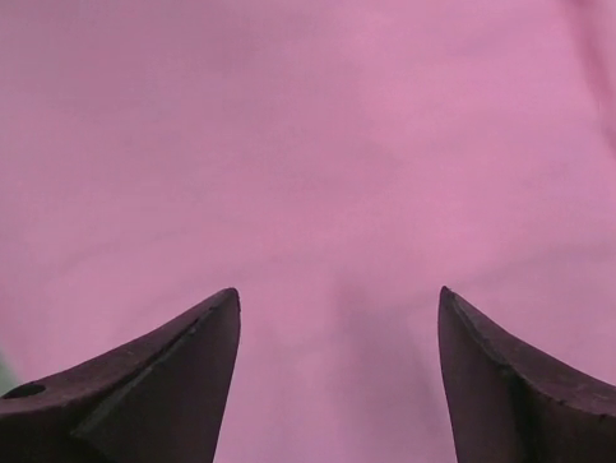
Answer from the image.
Of the two, point (158, 362) and point (95, 315), the farther is point (95, 315).
The image puts point (601, 250) at a depth of 23.9 cm.
The distance separating point (452, 148) and point (587, 281) is roughly 9.8 cm.
distance from point (601, 250) to point (542, 107) is roughly 7.8 cm
Point (22, 237) has a depth from the camera of 23.9 cm.
